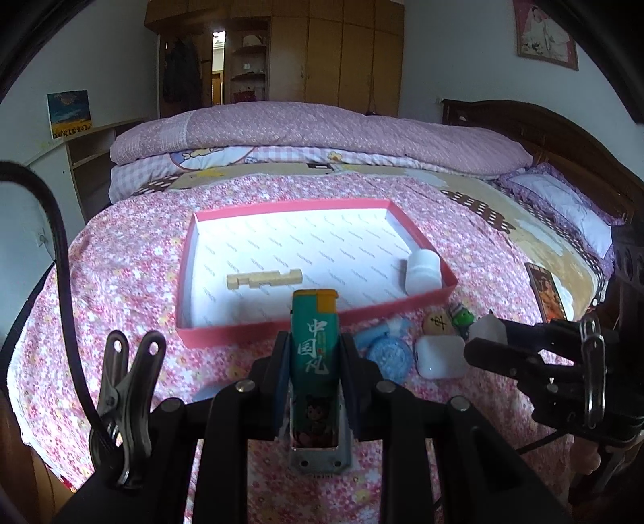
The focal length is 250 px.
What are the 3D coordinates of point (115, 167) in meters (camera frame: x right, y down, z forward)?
(-0.683, -0.375, 0.597)

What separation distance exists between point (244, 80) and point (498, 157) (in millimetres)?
2854

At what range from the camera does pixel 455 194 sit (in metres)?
0.639

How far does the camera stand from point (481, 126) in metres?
1.326

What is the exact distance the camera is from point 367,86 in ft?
7.379

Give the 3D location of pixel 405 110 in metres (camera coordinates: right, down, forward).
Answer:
(1.132, -1.974, 2.320)

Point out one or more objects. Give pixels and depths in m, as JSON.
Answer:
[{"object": "folded quilt", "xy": [322, 133], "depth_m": 0.697}]

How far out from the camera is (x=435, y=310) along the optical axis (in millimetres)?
248

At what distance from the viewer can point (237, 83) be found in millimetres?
2261

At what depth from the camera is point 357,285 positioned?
0.857 feet

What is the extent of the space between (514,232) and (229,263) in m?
0.655

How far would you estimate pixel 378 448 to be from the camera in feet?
0.489

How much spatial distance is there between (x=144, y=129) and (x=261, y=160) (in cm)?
43.7

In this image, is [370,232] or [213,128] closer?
[370,232]

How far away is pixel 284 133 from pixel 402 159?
0.442 m

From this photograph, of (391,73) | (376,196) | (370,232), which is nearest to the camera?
(370,232)

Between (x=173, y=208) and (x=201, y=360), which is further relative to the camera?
(x=173, y=208)

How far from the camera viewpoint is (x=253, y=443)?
146mm
